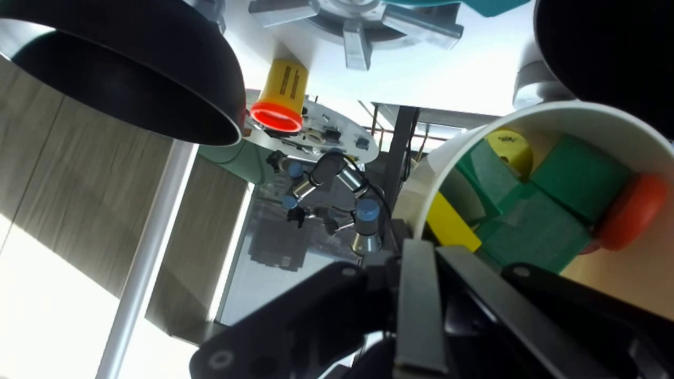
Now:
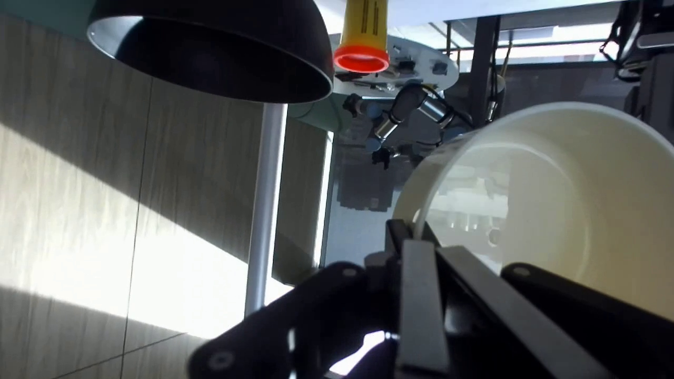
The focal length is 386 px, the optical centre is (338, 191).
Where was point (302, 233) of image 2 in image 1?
[201, 283]
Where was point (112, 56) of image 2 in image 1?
[9, 58]
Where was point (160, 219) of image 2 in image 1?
[35, 244]
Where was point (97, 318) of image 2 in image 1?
out of view
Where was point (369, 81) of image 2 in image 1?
[297, 142]
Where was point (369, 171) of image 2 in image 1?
[286, 228]
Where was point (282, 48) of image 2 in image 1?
[191, 90]
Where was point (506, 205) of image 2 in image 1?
hidden
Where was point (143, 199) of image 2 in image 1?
[19, 218]
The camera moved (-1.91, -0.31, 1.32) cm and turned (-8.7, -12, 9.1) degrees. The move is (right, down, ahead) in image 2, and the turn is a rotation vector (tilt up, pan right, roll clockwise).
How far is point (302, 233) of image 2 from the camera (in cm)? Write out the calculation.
In image 1: (201, 283)
Lens distortion: small
With the camera's turn undone = (201, 283) rotated by (8.7, 12, -9.1) degrees = (299, 233)
Disparity in x = 299 - 302 = -3 px, too small to triangulate
Depth ≈ 379.1 cm
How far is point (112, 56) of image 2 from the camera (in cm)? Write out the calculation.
In image 1: (9, 58)
Lens distortion: small
With the camera's turn undone = (9, 58) rotated by (8.7, 12, -9.1) degrees = (98, 58)
Disparity in x = 98 - 112 = -14 px
Pixels from centre = 98 - 338 = -240 px
Depth = (focal length · move right - pixels from centre · move ahead) / disparity = (386 · (-1.91) - (-240) · 1.32) / (-14) = (-737.26 - (-316.8)) / (-14) = -420.46 / (-14) = 30.0 cm
